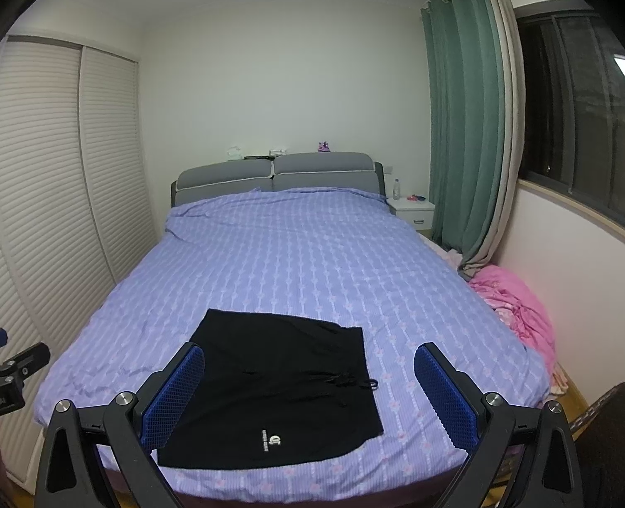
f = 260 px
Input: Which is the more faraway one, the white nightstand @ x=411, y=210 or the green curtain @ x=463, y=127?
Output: the white nightstand
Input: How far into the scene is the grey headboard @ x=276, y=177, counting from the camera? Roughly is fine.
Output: 7 feet
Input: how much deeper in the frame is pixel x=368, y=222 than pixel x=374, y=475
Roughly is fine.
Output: 4 feet
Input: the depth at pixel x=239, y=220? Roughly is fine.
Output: 5 feet
